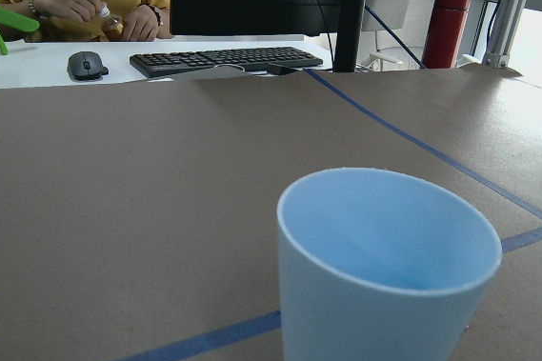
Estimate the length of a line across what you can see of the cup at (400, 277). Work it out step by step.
Physical size ≈ 6.9 cm
Edges: (279, 277), (492, 277)
Apparent size = 492 - 279 = 213 px
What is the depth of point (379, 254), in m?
0.199
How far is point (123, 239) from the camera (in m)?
0.267
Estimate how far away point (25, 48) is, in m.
0.990
